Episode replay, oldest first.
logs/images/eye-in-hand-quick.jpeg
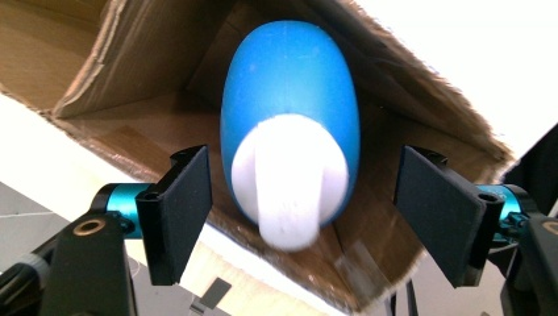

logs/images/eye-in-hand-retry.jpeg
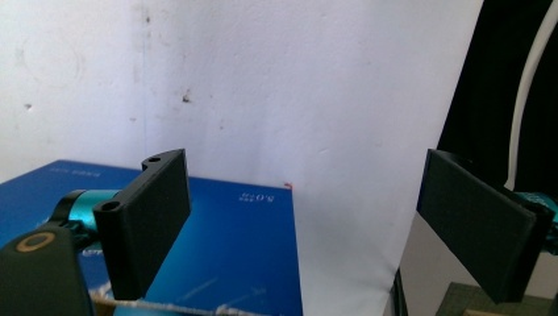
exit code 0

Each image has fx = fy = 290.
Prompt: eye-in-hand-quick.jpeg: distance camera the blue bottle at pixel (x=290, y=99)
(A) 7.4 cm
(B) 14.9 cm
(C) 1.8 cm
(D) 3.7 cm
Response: (A) 7.4 cm

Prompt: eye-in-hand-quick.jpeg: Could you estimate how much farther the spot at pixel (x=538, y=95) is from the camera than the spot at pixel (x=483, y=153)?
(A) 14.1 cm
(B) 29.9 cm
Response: (A) 14.1 cm

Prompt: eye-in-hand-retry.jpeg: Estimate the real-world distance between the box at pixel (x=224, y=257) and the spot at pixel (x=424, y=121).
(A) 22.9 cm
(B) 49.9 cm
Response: (A) 22.9 cm

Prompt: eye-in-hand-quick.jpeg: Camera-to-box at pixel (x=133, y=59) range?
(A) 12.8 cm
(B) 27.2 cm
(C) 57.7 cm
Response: (A) 12.8 cm

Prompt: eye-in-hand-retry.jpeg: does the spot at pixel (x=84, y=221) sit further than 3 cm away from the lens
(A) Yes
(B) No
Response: (A) Yes

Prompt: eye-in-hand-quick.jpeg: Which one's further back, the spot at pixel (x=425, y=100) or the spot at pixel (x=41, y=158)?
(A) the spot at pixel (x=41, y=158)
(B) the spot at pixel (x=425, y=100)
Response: (A) the spot at pixel (x=41, y=158)

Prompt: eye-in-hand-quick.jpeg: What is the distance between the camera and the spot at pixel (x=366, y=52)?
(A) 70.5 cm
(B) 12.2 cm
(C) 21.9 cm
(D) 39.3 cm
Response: (B) 12.2 cm

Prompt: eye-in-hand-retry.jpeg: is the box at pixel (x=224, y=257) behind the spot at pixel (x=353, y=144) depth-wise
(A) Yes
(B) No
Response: (B) No

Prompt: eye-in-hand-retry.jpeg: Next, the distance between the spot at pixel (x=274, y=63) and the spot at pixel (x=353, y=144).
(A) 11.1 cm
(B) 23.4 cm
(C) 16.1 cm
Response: (A) 11.1 cm

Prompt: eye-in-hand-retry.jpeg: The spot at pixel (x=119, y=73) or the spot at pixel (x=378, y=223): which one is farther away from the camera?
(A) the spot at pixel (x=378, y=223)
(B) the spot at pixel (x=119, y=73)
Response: (A) the spot at pixel (x=378, y=223)

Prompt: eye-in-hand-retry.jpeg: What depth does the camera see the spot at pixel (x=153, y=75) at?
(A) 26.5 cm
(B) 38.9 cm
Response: (A) 26.5 cm

